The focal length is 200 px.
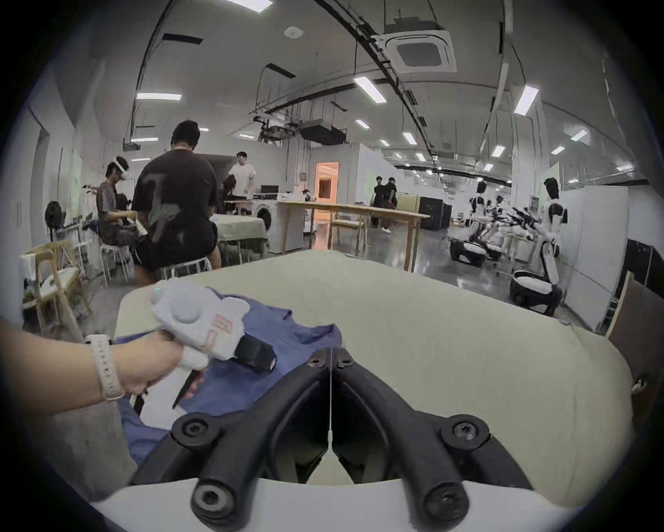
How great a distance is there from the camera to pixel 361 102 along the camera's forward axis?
18.541 feet

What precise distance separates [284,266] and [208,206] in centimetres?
57.7

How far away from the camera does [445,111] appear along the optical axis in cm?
479.3

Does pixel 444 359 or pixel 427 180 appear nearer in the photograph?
pixel 444 359

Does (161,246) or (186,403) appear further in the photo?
(161,246)

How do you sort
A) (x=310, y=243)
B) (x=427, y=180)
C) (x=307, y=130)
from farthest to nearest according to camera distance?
(x=427, y=180), (x=307, y=130), (x=310, y=243)

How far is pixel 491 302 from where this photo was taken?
684mm

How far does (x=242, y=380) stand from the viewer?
11.14 inches

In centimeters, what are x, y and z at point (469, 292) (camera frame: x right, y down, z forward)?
(64.6, 12.3, 77.6)

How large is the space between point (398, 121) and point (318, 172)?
388.0 centimetres

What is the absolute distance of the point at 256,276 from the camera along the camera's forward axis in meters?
0.76

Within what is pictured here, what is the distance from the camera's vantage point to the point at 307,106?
591.4cm

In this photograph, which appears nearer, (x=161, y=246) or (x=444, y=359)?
(x=444, y=359)

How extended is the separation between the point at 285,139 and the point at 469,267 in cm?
757.4

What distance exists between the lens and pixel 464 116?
14.969 feet

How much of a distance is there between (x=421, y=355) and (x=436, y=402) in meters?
0.14

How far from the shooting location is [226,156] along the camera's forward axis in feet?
17.30

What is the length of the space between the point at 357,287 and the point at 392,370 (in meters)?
0.41

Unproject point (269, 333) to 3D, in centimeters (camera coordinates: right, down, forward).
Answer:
(-14.8, 15.7, 43.0)

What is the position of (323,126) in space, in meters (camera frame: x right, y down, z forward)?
(-0.268, -4.495, 5.314)

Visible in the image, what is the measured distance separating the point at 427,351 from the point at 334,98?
28.148 ft

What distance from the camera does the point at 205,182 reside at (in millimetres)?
855

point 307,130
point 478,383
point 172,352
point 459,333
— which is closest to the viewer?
point 172,352
